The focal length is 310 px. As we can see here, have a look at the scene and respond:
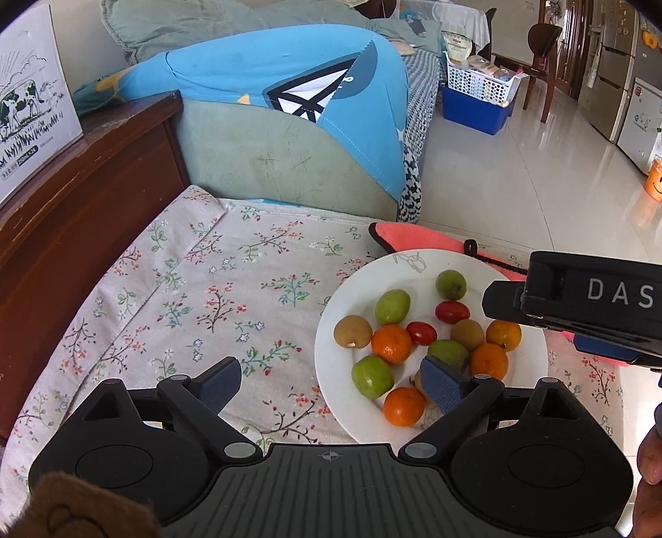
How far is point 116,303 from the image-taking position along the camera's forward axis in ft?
0.944

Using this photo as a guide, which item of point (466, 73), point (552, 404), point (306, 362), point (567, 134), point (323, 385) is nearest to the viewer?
point (552, 404)

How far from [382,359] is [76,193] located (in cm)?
34.7

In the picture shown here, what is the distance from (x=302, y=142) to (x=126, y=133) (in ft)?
0.708

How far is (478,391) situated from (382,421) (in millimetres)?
146

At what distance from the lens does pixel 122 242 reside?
1.053 feet

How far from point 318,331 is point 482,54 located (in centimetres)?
265.7

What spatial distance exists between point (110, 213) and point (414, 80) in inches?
37.29

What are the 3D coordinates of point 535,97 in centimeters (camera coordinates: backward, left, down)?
(-185.8, -174.8, -162.8)

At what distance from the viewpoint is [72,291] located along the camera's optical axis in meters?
0.255

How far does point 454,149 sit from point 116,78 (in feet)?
4.373

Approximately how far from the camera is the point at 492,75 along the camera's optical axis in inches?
44.35

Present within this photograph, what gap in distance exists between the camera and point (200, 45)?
0.284m

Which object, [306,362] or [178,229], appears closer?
[306,362]

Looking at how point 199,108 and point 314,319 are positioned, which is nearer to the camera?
point 314,319

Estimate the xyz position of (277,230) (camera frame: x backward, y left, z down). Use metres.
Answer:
(-0.384, 0.069, -0.071)

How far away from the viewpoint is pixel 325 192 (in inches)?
15.48

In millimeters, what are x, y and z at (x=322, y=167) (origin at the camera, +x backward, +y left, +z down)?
(-365, 12, -148)

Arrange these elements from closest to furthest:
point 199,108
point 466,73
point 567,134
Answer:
point 199,108
point 466,73
point 567,134

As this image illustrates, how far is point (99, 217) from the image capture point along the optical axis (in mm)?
279

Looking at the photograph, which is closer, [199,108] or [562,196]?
[199,108]

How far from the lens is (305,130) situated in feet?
1.091

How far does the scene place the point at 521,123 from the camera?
1.594 m
